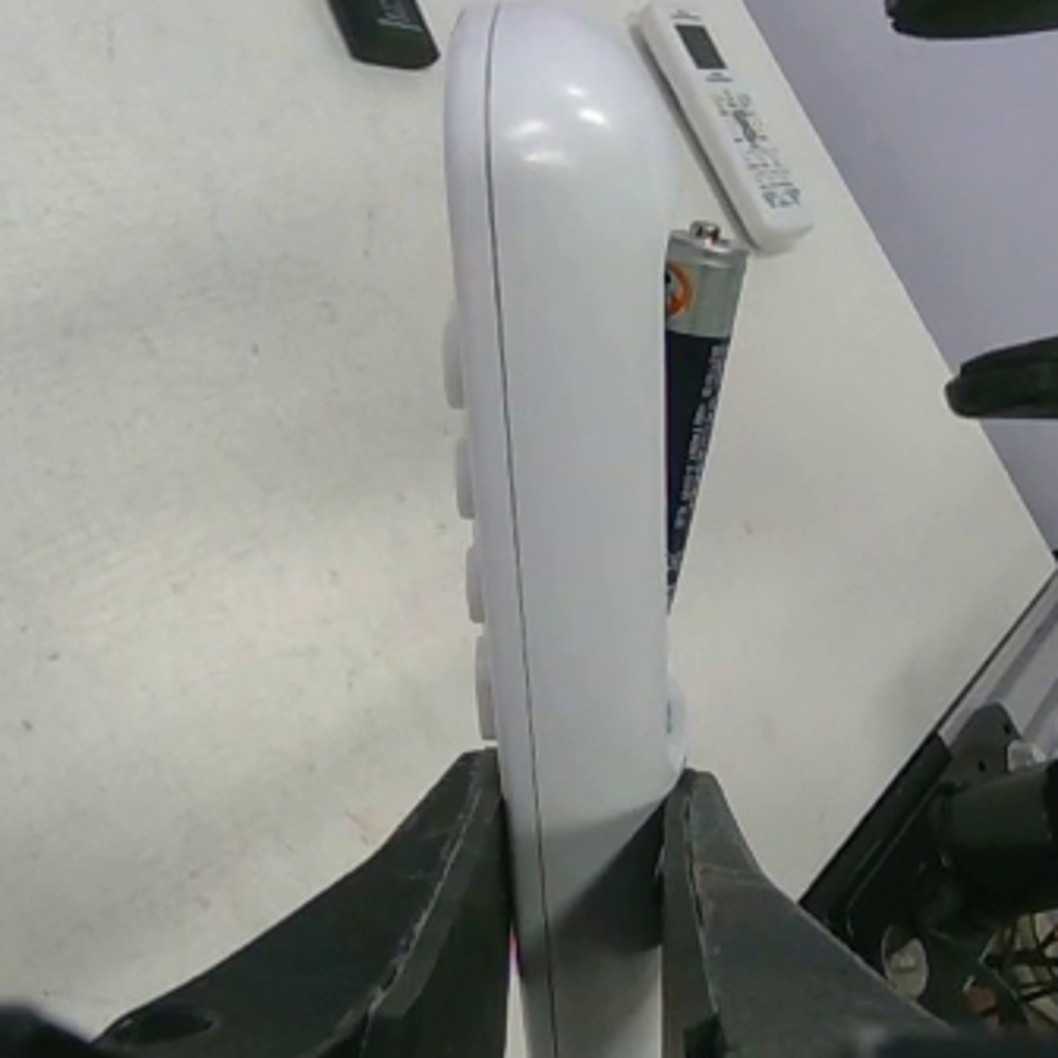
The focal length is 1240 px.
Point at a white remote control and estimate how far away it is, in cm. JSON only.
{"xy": [719, 108], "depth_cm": 60.7}
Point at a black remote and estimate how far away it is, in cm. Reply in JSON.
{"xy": [363, 7], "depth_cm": 46.0}
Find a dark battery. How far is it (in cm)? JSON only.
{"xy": [706, 266], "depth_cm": 12.3}
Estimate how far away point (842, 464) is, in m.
0.613
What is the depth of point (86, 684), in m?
0.315
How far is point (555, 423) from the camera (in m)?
0.105
